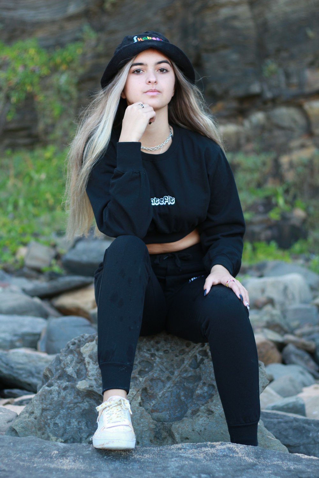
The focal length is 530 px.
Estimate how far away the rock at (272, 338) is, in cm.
511.7
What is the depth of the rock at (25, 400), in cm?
325.4
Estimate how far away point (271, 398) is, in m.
3.799
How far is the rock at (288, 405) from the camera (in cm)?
324.4
